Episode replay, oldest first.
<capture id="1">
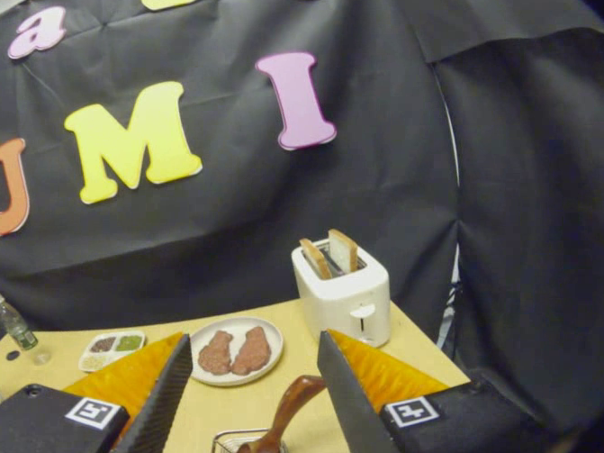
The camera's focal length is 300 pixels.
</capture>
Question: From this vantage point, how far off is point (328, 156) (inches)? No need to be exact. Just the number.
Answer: 31

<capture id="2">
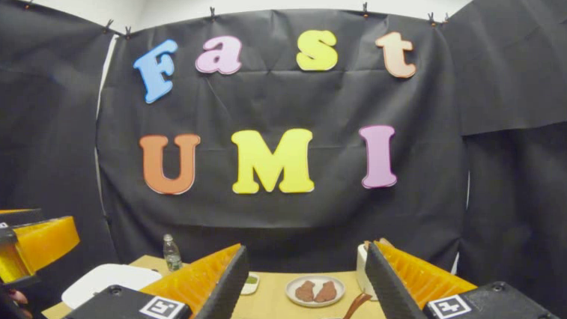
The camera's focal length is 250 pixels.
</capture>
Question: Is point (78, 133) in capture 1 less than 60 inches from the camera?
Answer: yes

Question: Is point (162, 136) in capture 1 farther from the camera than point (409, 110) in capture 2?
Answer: no

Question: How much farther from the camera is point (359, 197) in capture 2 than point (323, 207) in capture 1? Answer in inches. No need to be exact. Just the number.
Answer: 8

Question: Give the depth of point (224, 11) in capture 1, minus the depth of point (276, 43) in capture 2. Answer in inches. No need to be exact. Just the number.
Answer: -19

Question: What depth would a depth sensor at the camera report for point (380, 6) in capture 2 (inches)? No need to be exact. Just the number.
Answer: 46

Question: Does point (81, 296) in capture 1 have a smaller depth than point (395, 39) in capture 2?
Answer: yes

